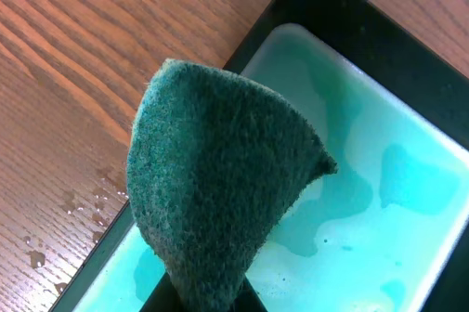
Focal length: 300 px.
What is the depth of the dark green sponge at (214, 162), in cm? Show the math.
Actual size: about 4.9 cm
Edge pixels: (152, 246), (270, 89)
Apparent size = sqrt((270 - 152)^2 + (246 - 89)^2) = 196 px
Distance from the camera = focal length * actual size / apparent size = 300 * 4.9 / 196 = 7.5 cm
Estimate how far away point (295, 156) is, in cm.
7.7
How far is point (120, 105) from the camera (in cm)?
17.6
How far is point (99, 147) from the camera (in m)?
0.173
